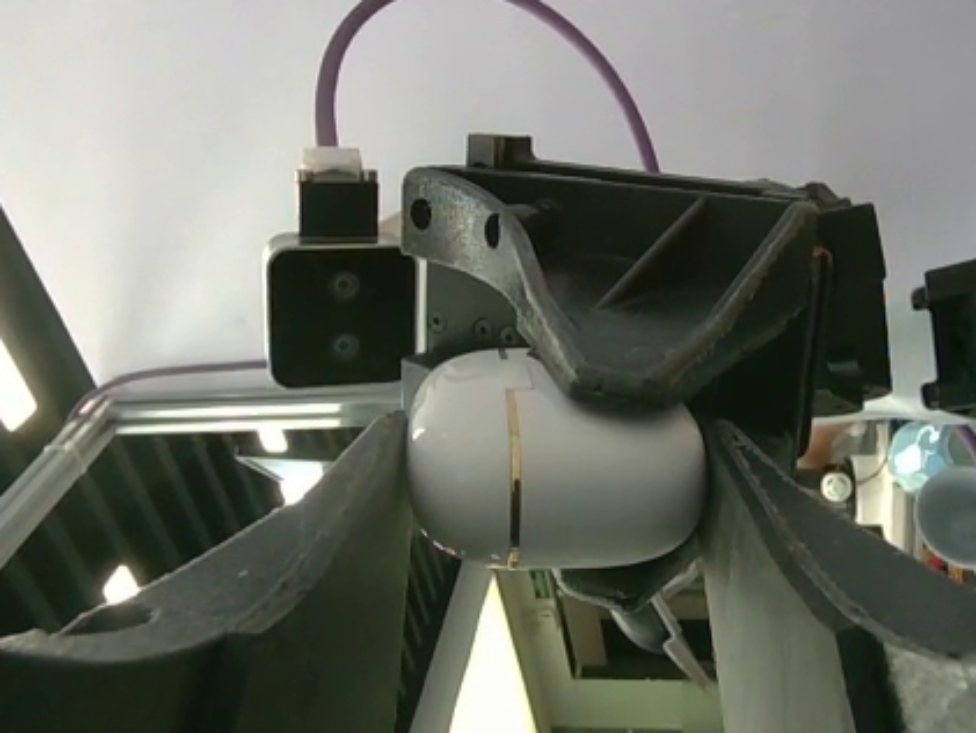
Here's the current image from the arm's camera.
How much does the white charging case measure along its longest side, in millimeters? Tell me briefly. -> Estimated 42mm.
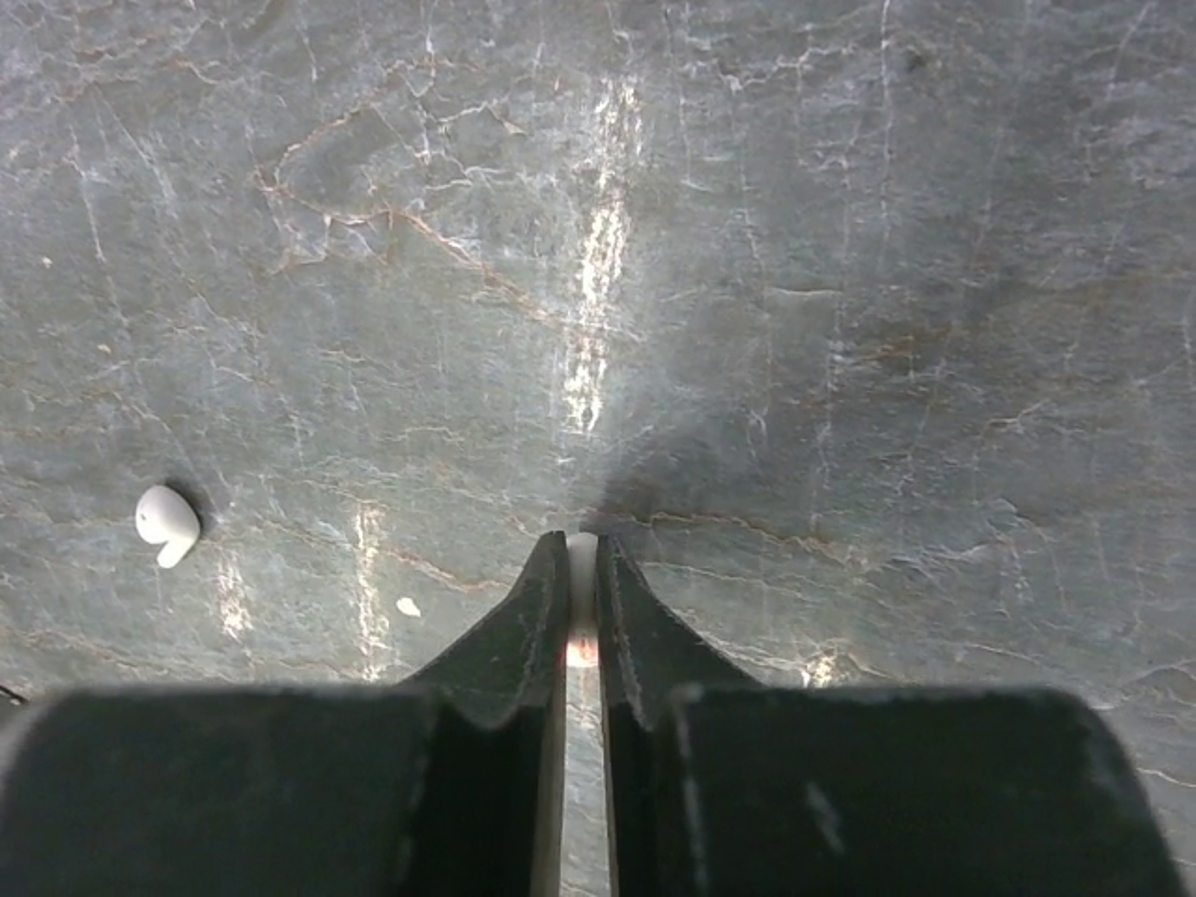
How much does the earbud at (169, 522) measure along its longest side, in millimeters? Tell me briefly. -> Estimated 21mm.
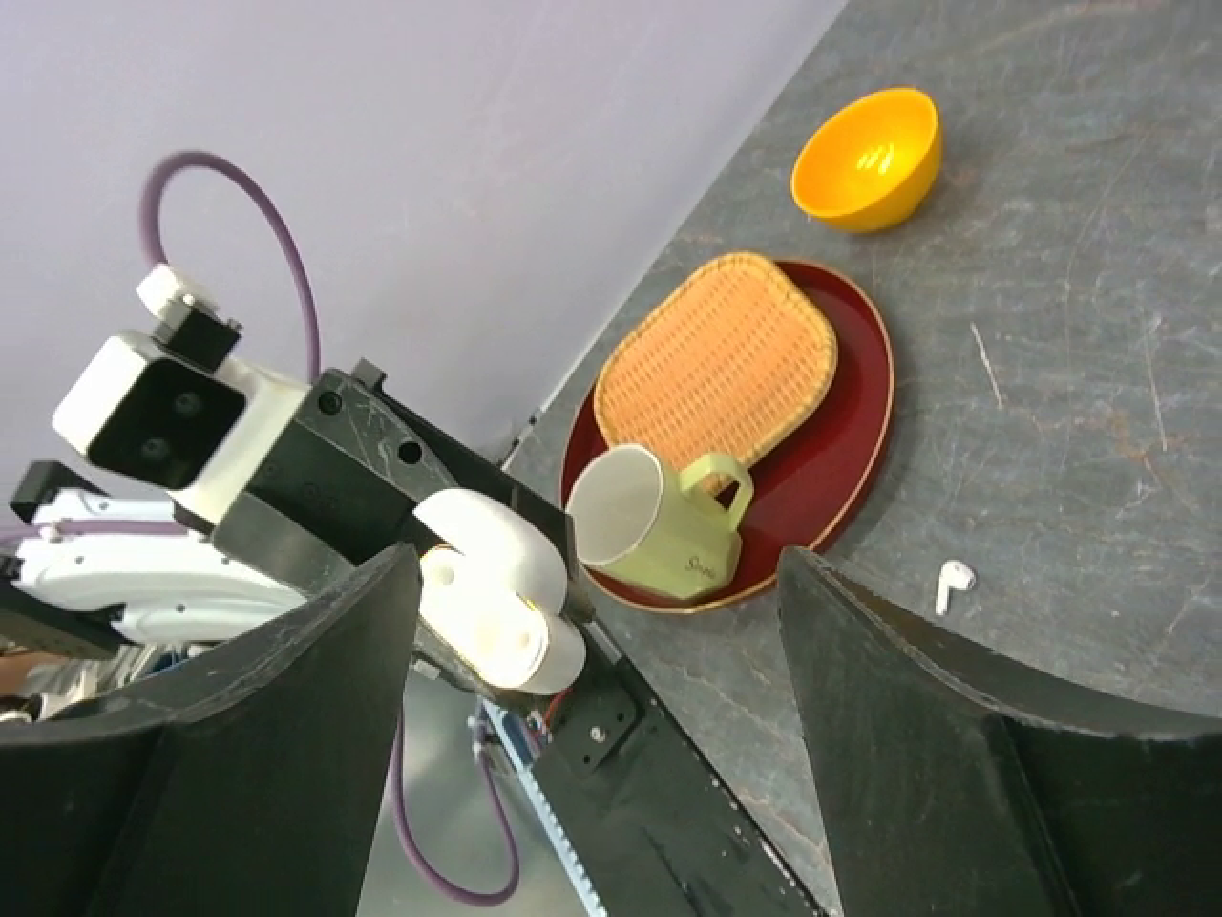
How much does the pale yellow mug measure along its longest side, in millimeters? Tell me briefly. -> Estimated 118mm.
